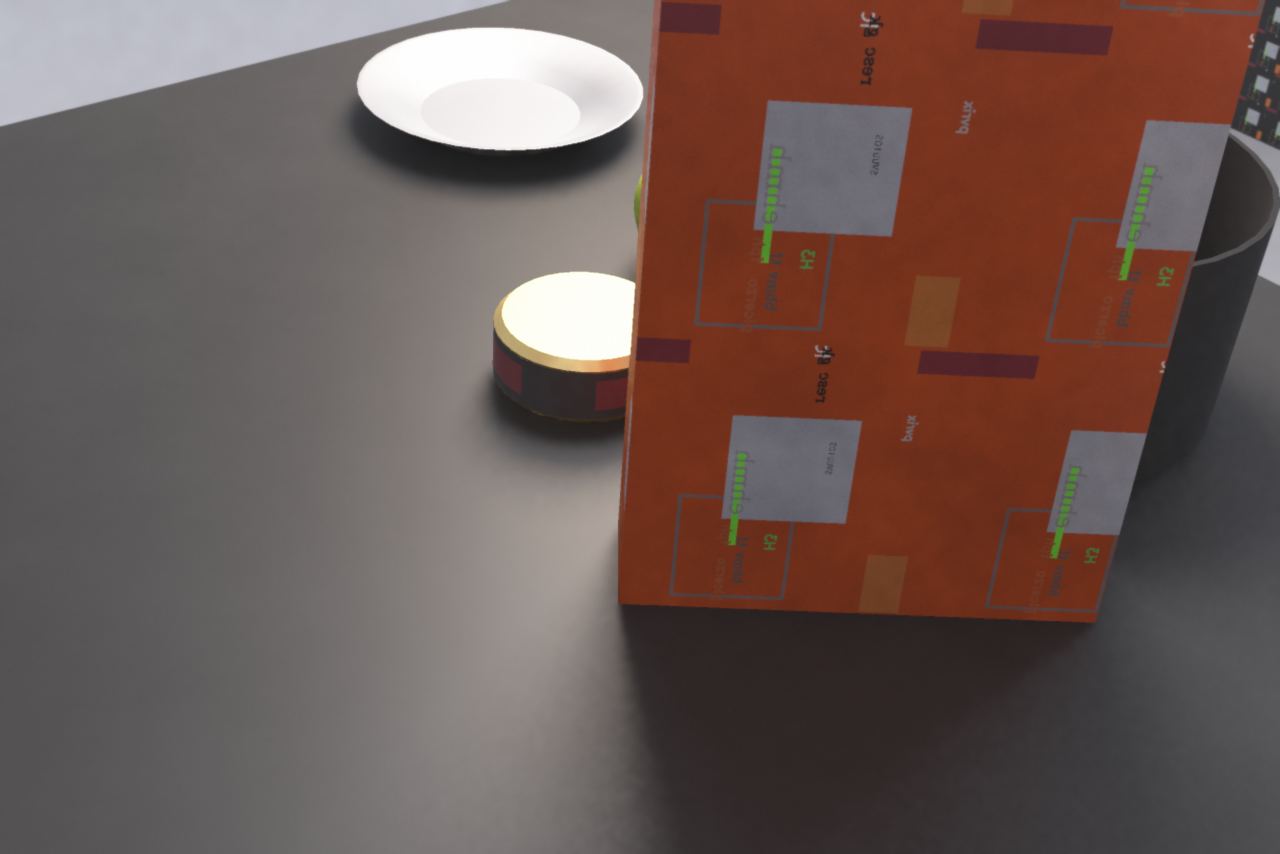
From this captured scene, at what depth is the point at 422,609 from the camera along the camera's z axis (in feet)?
2.38

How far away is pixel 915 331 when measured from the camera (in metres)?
0.66

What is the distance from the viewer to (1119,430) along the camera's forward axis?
0.69 m

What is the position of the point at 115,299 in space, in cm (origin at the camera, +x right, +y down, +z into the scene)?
(-26.0, -6.3, 89.9)

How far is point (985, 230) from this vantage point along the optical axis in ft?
2.09

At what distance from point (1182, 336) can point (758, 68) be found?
0.28 meters

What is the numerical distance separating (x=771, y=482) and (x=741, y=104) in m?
0.16

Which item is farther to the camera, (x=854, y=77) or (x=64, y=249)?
(x=64, y=249)

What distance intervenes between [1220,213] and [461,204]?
39.9 cm

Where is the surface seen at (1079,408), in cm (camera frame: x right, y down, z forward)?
(16.5, -0.7, 68.1)

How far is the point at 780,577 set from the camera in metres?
0.73

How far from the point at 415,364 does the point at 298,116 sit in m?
0.28

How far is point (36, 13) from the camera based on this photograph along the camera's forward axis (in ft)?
10.39

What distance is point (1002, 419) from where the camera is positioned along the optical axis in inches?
26.91

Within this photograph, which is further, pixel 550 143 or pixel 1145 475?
pixel 550 143

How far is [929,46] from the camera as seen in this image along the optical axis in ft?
1.96

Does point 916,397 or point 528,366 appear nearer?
point 916,397

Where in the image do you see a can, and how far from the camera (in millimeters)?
[566,346], 825 millimeters
